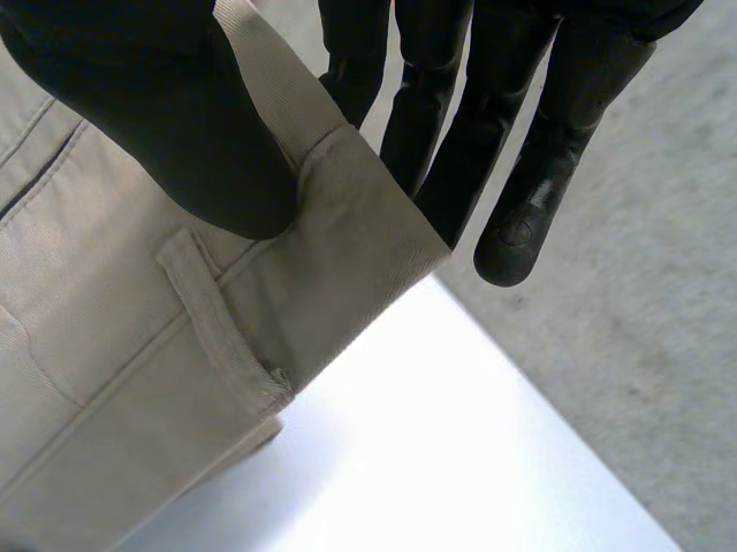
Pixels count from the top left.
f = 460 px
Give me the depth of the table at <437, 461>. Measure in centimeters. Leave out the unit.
43.0
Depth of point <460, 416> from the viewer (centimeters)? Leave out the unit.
50.8
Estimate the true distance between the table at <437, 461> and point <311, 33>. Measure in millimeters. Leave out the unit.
767
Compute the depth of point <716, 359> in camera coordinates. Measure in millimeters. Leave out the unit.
583
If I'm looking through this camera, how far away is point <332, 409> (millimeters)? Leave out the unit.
393
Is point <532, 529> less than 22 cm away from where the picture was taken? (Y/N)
N.
